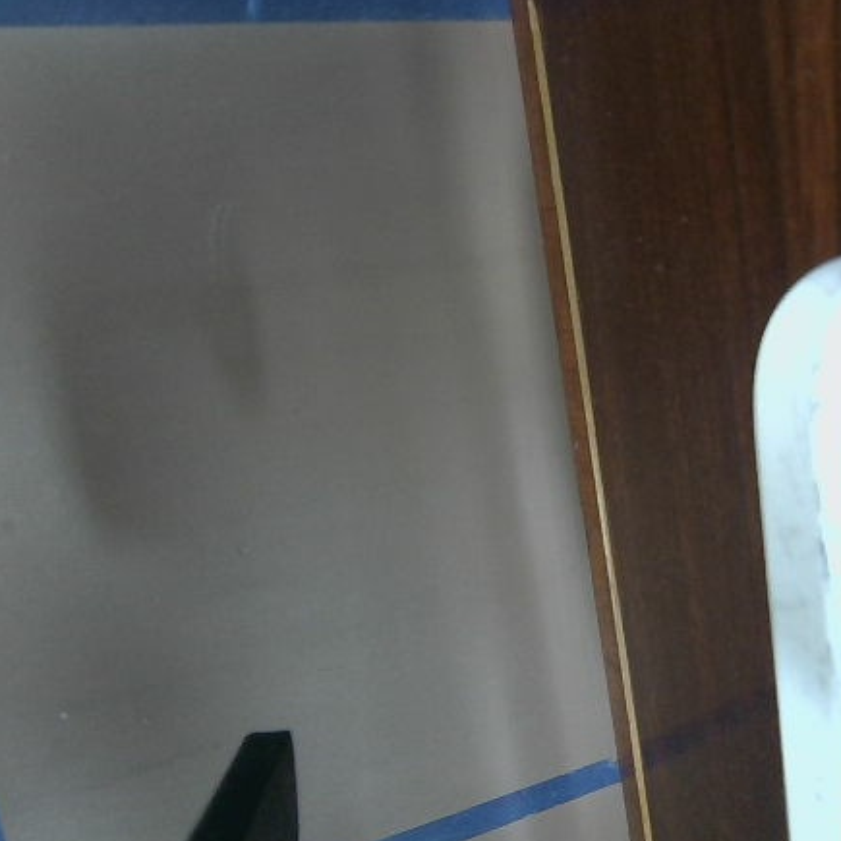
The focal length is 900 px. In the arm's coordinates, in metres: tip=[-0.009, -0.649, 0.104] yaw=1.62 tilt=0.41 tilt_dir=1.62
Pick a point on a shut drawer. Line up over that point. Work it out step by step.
Shut drawer: at (702, 441)
Where the gripper would land: (384, 583)
Gap right in the image ≈ 0.050 m
Gap up in the image ≈ 0.049 m
Image right, in the arm's axes = (cos(yaw), sin(yaw)) = (cos(1.62), sin(1.62)) = (-0.049, 0.999)
Image up, in the arm's axes = (-sin(yaw), cos(yaw)) = (-0.999, -0.049)
Move = gap right * image right + gap up * image up = 0.050 * (-0.049, 0.999) + 0.049 * (-0.999, -0.049) = (-0.051, 0.048) m
Goal = tip + move = (-0.009, -0.649) + (-0.051, 0.048) = (-0.060, -0.601) m
Length of the move = sqrt((-0.051)^2 + 0.048^2) = 0.070 m
Lined up before the move (within 0.02 m)? 0.070 >= 0.02, so no
